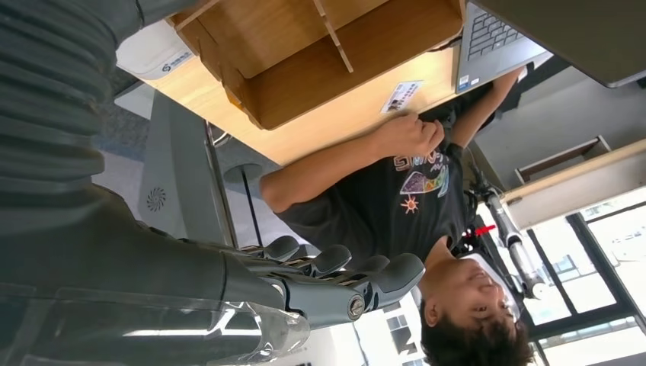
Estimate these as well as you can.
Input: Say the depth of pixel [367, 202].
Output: It's 691 millimetres away.
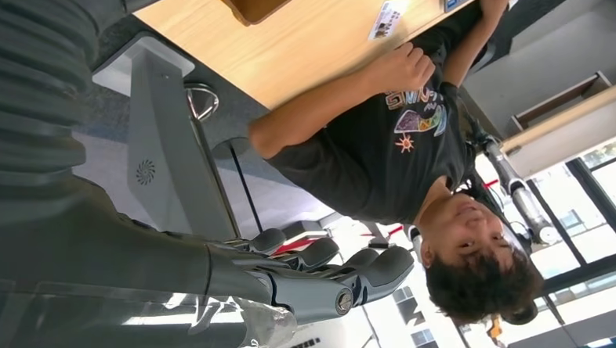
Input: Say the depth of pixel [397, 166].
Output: It's 755 millimetres away.
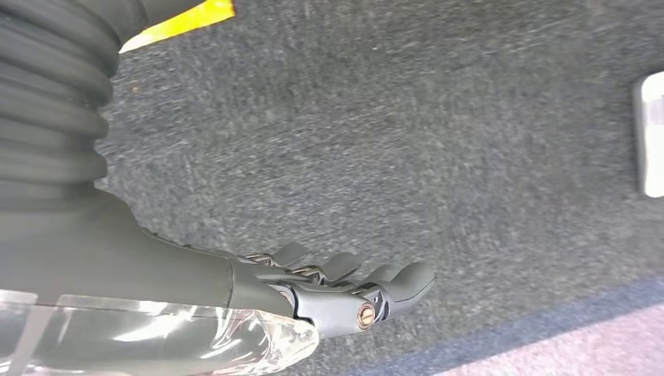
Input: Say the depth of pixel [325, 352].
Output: It's 816 millimetres away.
